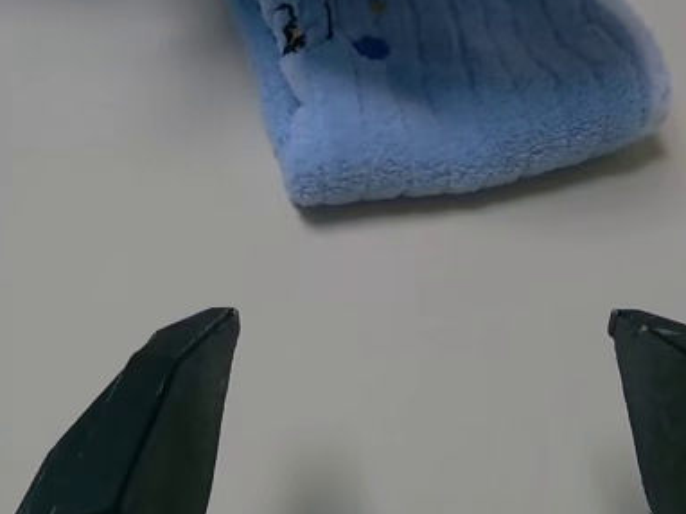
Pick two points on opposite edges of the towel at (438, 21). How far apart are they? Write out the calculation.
True span ≈ 13.3 cm
Edges: (241, 25), (636, 18)
Span in the image = √((636 - 241)² + (25 - 18)²) = 395 px
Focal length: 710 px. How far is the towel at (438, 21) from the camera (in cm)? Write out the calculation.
Distance = focal length · true span / span in the image = 710 · 13.3 / 395 = 23.9 cm
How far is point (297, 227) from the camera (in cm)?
20.6
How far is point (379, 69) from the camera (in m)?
0.214
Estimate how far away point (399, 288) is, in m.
0.194
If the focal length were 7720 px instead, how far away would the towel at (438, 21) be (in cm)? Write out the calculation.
Distance = focal length · true span / span in the image = 7720 · 13.3 / 395 = 259.9 cm
